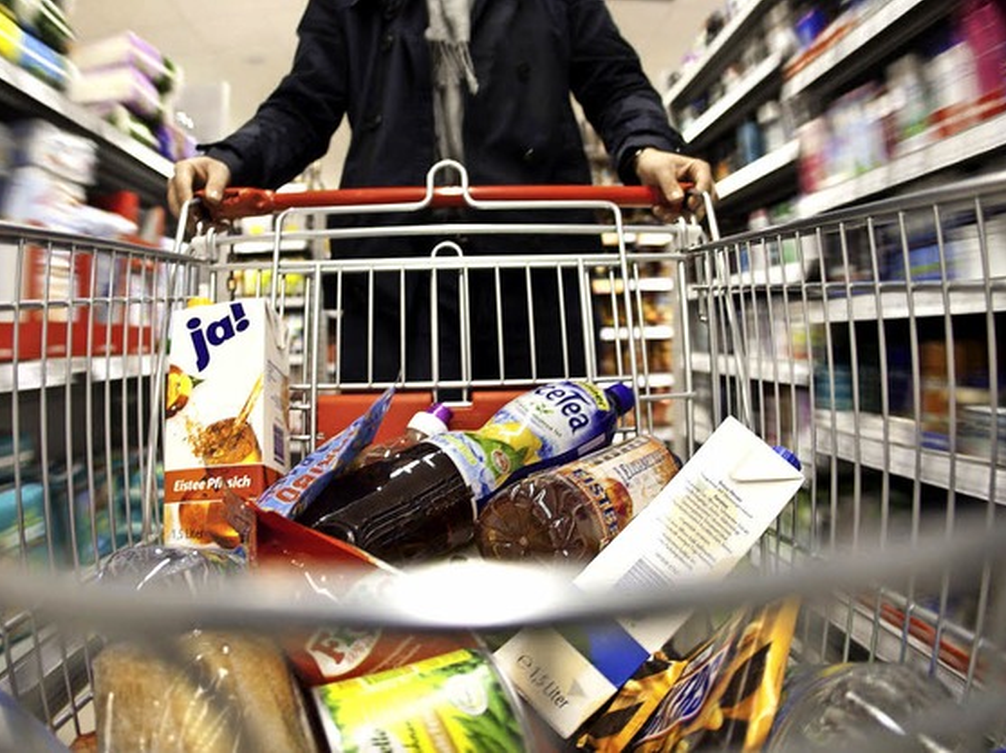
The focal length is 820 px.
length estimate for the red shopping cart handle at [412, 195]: 51.7 centimeters.
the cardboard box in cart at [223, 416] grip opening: 10.8 centimeters.
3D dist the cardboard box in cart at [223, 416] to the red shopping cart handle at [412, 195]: 32.5 centimeters.
